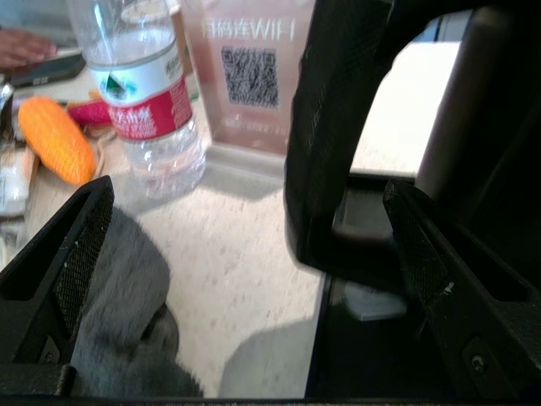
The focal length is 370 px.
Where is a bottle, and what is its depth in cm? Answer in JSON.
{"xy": [122, 27], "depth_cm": 21.9}
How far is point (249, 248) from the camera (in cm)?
25.8
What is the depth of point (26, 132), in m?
0.366
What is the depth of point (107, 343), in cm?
15.5
